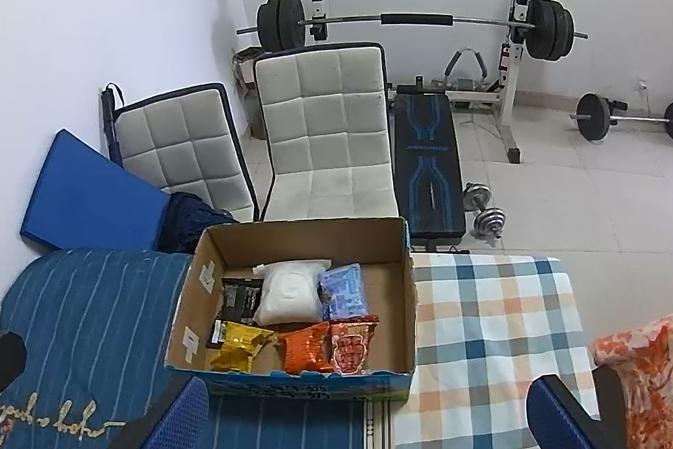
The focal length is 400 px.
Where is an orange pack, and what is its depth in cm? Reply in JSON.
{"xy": [306, 348], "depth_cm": 54.8}
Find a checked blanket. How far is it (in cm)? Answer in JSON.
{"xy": [493, 344], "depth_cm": 58.1}
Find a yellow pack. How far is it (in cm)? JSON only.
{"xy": [240, 348], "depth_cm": 55.6}
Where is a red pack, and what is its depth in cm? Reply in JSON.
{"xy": [353, 344], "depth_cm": 56.1}
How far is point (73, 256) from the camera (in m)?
0.710
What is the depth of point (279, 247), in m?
0.659
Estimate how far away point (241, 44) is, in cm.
189.8
